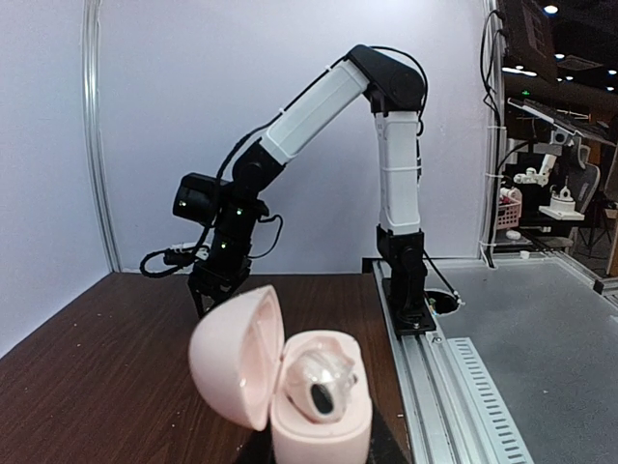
(1) Say the depth of the spot at pixel (536,413).
Solution: ~0.295 metres
(2) Tell which is farther away: the spot at pixel (422,108) or the spot at pixel (347,155).
Solution: the spot at pixel (347,155)
(3) Is the spot at pixel (247,246) at a shallower depth than the spot at pixel (137,301)?
Solution: yep
(4) How far away from the viewer does the spot at pixel (407,391) sit?
Solution: ~0.371 metres
(5) How far is the spot at pixel (407,391) to the spot at pixel (347,155)?
Solution: ~0.514 metres
(6) How far does the spot at pixel (399,380) lie from the point of view of this shot?
Solution: ~0.396 metres
(7) How long would a straight line from the spot at pixel (137,301) to the spot at pixel (399,380) be?
Solution: ~0.550 metres
